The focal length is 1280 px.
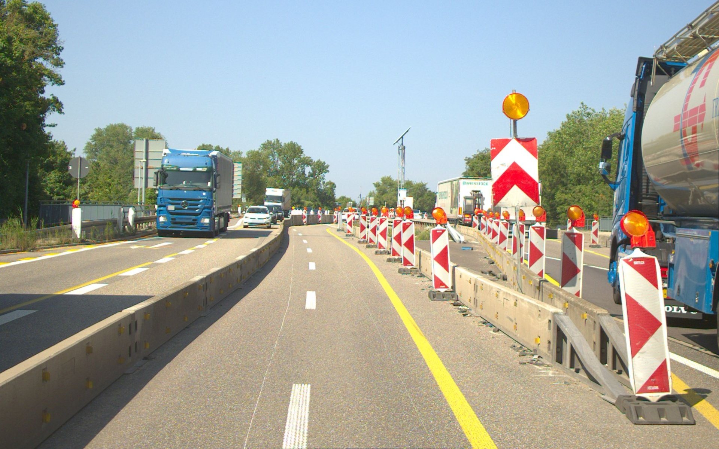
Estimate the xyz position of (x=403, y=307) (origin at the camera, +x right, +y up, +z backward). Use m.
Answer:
(0.71, -1.33, -19.59)

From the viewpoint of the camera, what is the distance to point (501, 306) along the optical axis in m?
16.3

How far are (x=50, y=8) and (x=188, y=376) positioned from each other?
44.6 m

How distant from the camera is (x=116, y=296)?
2100 centimetres

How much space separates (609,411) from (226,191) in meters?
49.0

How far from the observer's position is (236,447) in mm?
8244

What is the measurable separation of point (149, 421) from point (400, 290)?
47.8 feet

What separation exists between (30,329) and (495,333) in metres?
5.64

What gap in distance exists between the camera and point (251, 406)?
32.2ft

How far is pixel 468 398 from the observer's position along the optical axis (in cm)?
1034

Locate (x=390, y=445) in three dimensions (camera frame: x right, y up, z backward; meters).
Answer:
(0.22, -1.45, -8.31)

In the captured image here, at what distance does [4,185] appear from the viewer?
1868 cm

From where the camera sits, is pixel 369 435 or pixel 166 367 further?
pixel 166 367

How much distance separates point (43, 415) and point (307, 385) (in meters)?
3.58

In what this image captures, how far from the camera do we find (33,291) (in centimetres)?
2193

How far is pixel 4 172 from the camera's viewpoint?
736 inches

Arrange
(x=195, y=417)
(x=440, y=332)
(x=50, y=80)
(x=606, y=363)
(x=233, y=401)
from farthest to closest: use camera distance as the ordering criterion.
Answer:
(x=50, y=80) > (x=440, y=332) > (x=606, y=363) > (x=233, y=401) > (x=195, y=417)

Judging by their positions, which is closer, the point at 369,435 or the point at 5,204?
the point at 369,435

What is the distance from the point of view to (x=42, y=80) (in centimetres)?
5303

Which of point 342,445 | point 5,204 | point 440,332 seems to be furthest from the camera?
point 5,204

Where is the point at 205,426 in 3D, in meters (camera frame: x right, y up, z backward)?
(-1.05, -1.43, -8.92)

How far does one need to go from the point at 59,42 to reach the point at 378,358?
141ft

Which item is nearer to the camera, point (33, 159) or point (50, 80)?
point (50, 80)
